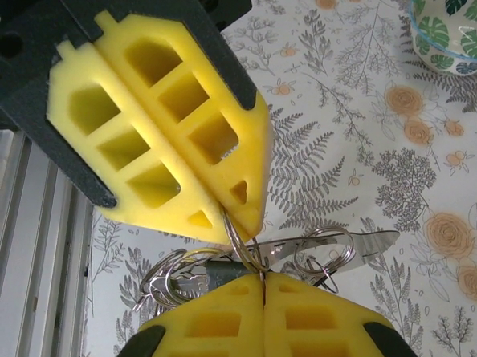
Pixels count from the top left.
Query: Left of the end effector or right of it, where's the patterned bowl at column 464, row 18?
Result: right
Query: Would the patterned bowl at column 464, row 18 remain out ahead of the end effector after it moves 0.6 meters forward? Write 1 for yes and 0 for no.
Result: 0
Query: Please tell me how far I should go up or down in the gripper's own frame to center on the patterned bowl at column 464, row 18. Roughly is fine.
Result: 0.08 meters up
